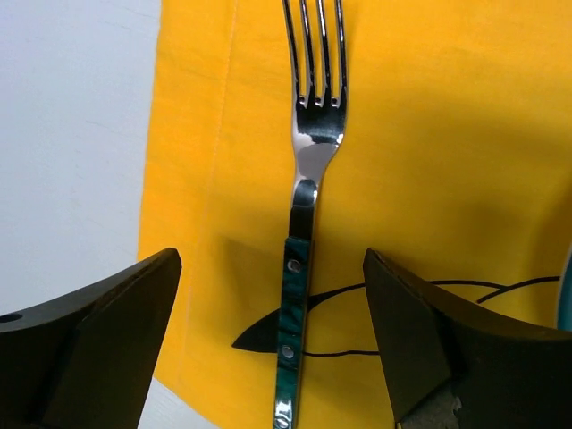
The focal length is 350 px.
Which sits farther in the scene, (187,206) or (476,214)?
(187,206)

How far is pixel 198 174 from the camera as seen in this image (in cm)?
17.8

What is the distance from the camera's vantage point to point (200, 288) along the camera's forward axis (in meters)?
0.195

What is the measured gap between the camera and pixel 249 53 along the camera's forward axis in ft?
0.495

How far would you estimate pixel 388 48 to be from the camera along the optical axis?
0.417 feet

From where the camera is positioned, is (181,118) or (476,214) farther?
(181,118)

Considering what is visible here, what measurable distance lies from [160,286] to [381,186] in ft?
0.304

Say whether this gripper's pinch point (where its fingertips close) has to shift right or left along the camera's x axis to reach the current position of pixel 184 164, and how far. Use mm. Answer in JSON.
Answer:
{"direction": "left", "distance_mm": 46}

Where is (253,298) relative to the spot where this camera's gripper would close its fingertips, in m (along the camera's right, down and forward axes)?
(-0.011, 0.024, 0.031)

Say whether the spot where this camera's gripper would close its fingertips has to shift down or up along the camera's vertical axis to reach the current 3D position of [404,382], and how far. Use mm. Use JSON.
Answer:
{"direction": "down", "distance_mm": 32}

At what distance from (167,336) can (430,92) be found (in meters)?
0.196

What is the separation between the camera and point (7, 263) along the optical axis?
29.2 centimetres

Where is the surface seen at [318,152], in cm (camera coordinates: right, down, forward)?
(1.4, -2.8, 14.6)

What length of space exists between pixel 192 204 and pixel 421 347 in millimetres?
133

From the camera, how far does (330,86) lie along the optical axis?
0.139 m

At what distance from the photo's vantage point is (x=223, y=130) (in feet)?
0.543

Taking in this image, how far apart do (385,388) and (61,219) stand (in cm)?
23.2

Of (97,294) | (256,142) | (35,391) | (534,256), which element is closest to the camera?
(35,391)

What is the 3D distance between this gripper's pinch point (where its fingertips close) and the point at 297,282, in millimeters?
19

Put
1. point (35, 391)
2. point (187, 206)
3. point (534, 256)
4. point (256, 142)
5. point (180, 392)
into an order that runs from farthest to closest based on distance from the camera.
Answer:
point (180, 392) > point (187, 206) > point (256, 142) > point (534, 256) > point (35, 391)

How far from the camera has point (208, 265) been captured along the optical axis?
189 mm

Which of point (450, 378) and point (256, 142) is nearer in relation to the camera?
point (450, 378)

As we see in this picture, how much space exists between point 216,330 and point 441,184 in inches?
5.54

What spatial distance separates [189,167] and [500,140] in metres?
0.137

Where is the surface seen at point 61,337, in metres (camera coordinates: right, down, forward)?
(-0.047, 0.024, 0.072)

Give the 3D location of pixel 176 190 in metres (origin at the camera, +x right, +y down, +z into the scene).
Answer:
(-0.059, -0.016, 0.187)

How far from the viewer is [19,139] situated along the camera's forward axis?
243 millimetres
